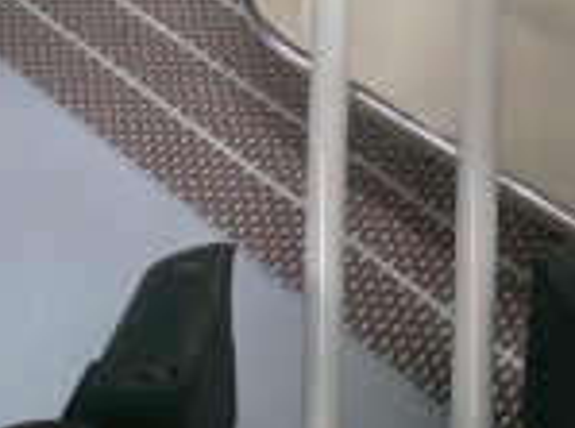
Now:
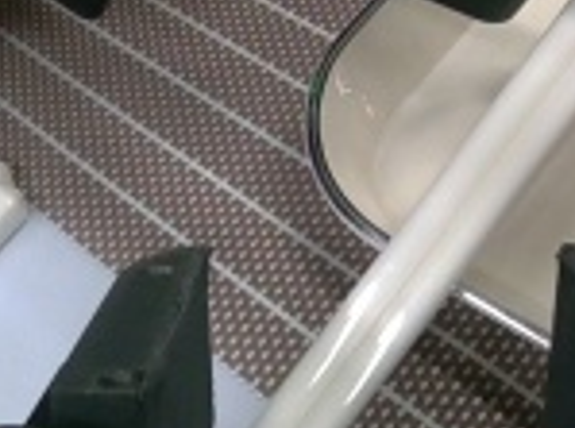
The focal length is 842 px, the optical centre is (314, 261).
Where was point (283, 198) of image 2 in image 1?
[217, 39]
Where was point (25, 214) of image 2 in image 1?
out of view
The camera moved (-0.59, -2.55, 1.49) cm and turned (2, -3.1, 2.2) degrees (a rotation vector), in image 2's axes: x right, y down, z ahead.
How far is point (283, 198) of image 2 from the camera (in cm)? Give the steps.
Match in image 1: (217, 39)
Lens distortion: small
With the camera's turn undone = (217, 39) rotated by (-2, 3.1, -2.2) degrees = (256, 74)
Parallax in y = 74 - 198 = -124 px
Pixels from centre = 74 - 261 = -187 px
Depth = (focal length × move down - pixels from centre × move ahead) / parallax = (842 × (-2.55) - (-187) × 1.49) / (-124) = (-2147.1 - (-278.63)) / (-124) = -1868.47 / (-124) = 15.1 cm
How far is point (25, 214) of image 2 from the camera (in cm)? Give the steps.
Match in image 1: out of view, so can't triangulate
Depth by eye ≈ 15.5 cm
